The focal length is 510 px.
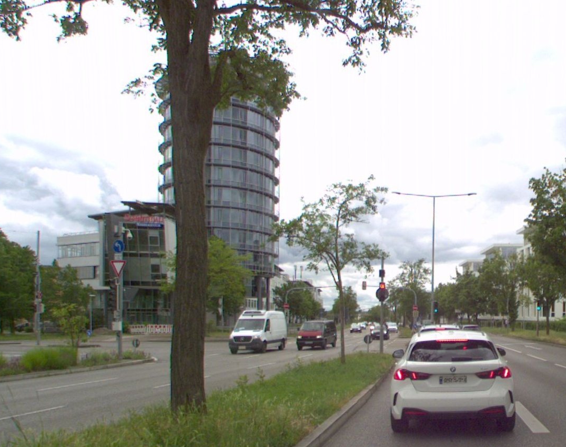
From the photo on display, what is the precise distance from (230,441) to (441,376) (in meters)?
2.75

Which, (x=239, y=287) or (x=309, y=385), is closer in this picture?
(x=309, y=385)

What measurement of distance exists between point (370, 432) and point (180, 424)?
2436 mm

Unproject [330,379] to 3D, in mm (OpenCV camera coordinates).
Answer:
(1086, 3656, 12131)

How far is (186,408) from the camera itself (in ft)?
22.0

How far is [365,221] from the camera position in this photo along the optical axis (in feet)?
57.2

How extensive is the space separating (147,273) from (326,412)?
2671 inches

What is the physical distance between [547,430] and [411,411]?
78.1 inches

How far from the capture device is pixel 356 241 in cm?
1660

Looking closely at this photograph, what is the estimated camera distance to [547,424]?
6437mm

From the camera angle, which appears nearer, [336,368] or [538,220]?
[336,368]

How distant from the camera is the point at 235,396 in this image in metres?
9.37

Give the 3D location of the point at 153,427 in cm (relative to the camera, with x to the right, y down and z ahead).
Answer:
(-133, 214, 578)

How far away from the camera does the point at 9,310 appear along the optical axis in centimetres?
5771

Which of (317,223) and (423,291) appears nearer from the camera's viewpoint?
(317,223)

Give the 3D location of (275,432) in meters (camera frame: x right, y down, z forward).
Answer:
(-0.10, 2.47, 6.18)

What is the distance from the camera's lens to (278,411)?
6918 millimetres

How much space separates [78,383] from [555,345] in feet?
82.6

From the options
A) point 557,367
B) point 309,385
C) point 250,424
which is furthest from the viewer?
point 557,367

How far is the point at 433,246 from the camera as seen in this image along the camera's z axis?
38156 millimetres

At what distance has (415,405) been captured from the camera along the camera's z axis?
6.35 metres

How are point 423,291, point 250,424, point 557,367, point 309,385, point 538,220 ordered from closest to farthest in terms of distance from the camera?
point 250,424, point 309,385, point 557,367, point 538,220, point 423,291

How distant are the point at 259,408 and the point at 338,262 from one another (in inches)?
318
